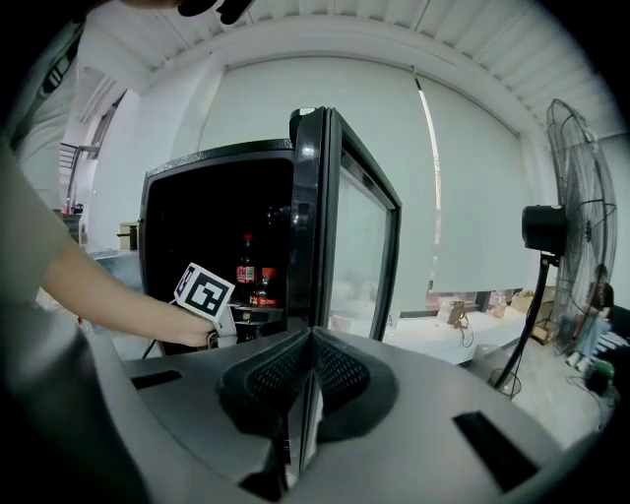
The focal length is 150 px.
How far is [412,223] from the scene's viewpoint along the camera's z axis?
788 mm

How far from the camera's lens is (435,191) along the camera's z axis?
756mm

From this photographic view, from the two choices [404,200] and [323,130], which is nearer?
[323,130]

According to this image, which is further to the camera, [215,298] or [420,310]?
[420,310]

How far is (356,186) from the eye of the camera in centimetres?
21.3

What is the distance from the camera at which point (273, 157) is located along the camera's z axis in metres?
0.164

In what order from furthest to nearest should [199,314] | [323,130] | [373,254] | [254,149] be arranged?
[373,254]
[199,314]
[254,149]
[323,130]

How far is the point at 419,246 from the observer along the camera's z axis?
2.632ft

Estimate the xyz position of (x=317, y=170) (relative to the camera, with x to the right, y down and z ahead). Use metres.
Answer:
(0.001, -0.071, 0.120)

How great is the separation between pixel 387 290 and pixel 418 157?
904 mm

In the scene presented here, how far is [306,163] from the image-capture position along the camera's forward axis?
0.123 m

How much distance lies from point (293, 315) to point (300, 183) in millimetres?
129

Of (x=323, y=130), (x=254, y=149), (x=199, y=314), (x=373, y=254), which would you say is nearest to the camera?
(x=323, y=130)

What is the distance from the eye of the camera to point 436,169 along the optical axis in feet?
2.418

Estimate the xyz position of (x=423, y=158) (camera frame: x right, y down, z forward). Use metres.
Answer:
(0.687, -0.598, 0.734)

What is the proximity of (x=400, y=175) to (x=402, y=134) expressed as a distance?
0.997 feet

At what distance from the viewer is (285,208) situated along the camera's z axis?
7.82 inches

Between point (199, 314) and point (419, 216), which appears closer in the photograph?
point (199, 314)

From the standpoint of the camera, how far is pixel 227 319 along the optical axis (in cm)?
21.6

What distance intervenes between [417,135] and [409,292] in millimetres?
1041

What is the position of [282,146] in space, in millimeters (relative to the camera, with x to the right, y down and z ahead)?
(-43, -133, 160)

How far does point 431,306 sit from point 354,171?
1117 millimetres

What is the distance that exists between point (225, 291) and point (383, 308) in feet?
1.355
